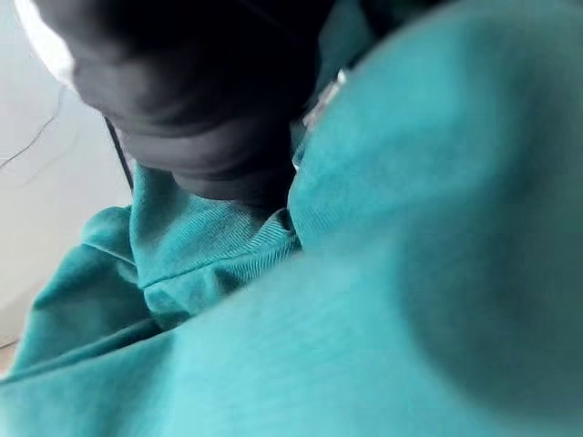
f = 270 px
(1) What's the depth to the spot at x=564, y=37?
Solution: The depth is 4.4 centimetres.
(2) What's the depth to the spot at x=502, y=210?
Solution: The depth is 4.3 centimetres.
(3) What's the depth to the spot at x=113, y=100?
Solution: The depth is 4.8 centimetres.
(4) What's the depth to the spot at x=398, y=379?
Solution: The depth is 3.7 centimetres.
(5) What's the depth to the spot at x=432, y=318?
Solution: The depth is 3.8 centimetres.
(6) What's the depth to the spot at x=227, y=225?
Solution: The depth is 6.8 centimetres.
